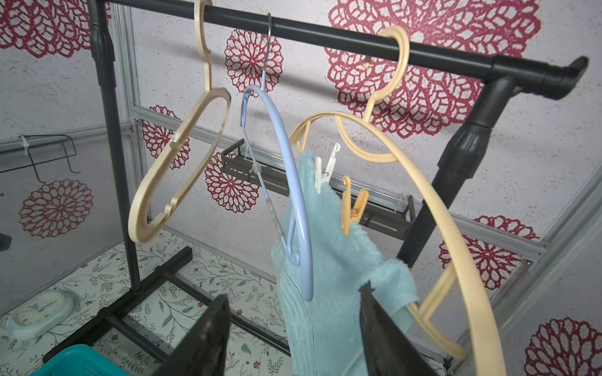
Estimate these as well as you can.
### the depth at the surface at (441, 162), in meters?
Approx. 0.242 meters

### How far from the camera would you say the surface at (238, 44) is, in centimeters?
Approx. 56.7 centimeters

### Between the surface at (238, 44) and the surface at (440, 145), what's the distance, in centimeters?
Approx. 54.7 centimeters

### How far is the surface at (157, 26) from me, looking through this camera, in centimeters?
Approx. 61.9 centimeters

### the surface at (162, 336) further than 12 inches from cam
Yep

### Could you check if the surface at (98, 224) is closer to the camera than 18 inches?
Nope

